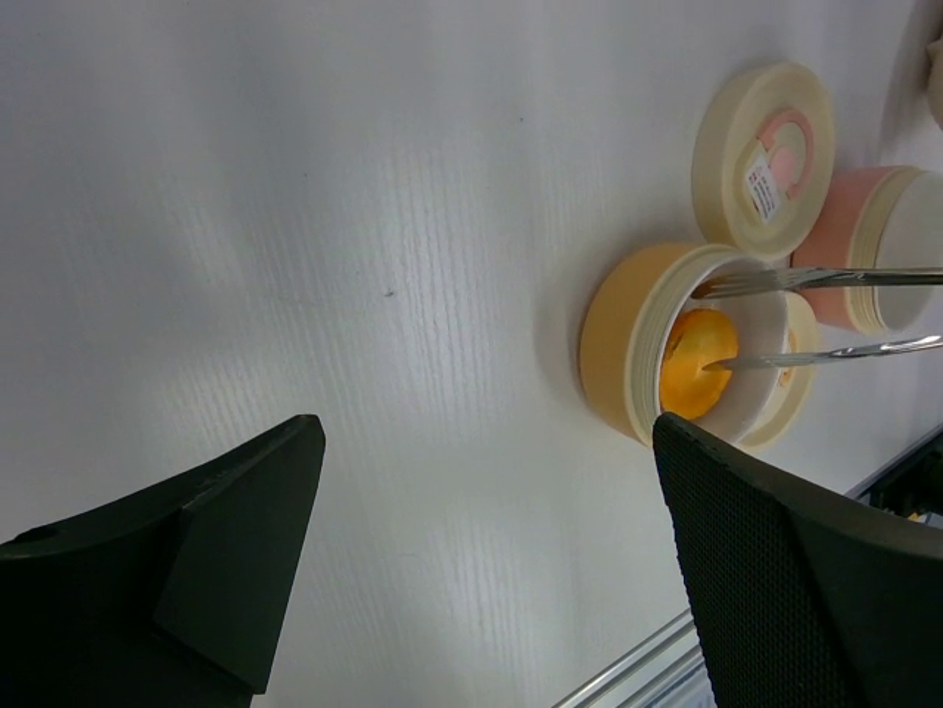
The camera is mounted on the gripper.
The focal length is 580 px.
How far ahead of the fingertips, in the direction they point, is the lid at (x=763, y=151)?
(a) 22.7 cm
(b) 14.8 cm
a
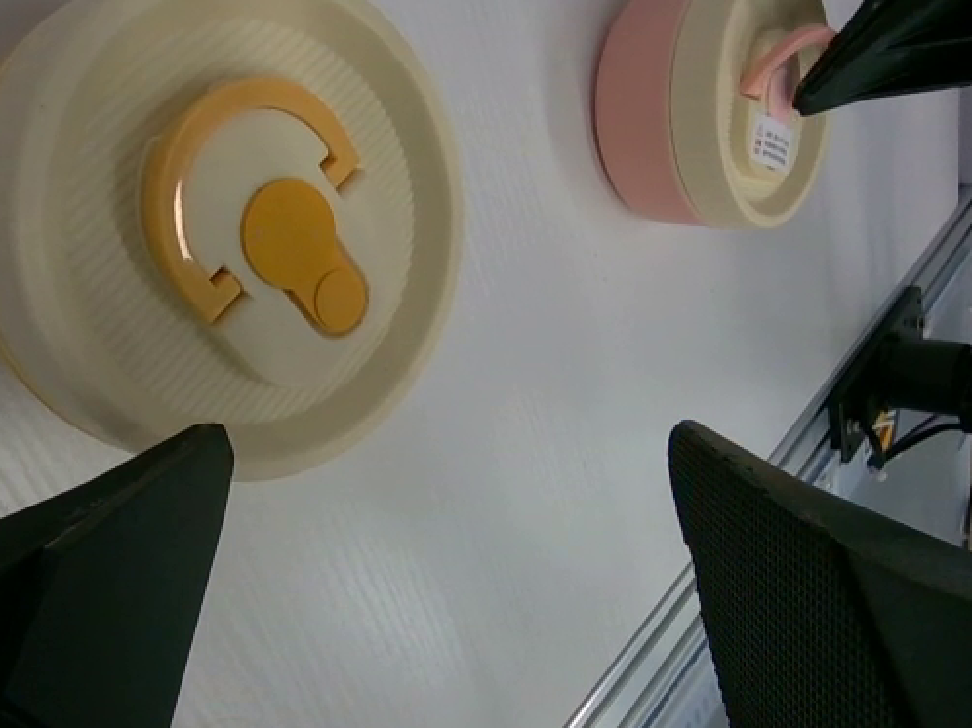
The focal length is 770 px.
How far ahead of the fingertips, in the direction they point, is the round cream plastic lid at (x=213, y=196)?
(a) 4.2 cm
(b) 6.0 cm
a
